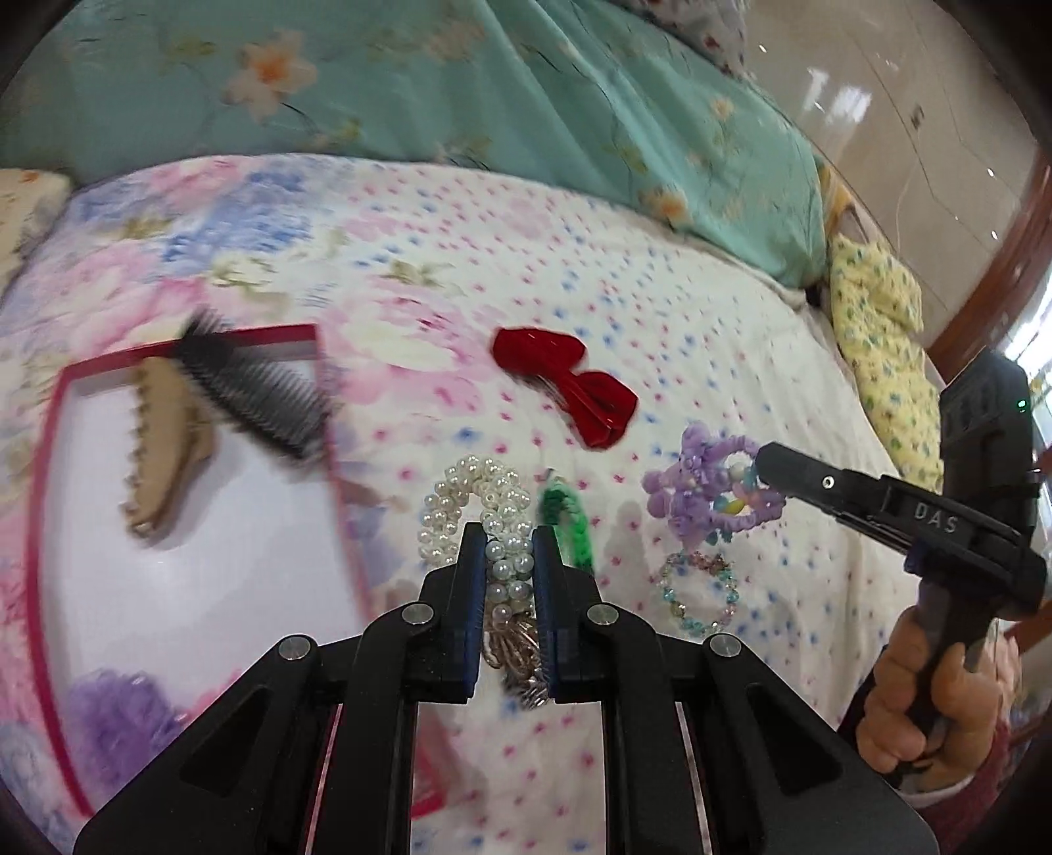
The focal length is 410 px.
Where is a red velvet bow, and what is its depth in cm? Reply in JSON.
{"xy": [597, 402], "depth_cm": 30.8}
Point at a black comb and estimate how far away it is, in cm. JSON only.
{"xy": [275, 402], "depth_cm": 21.3}
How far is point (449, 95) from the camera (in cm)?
33.2
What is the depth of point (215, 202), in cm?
28.5
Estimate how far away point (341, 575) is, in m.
0.193
